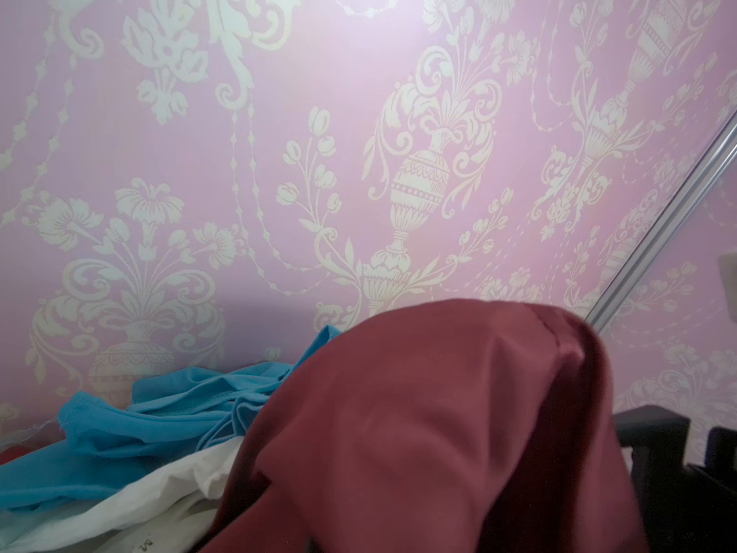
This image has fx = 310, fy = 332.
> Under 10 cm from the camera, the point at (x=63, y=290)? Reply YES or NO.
NO
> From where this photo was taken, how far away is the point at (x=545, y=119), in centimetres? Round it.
42 cm
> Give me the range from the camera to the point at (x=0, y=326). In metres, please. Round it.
0.28 m
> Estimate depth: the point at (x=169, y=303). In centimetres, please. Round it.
33 cm
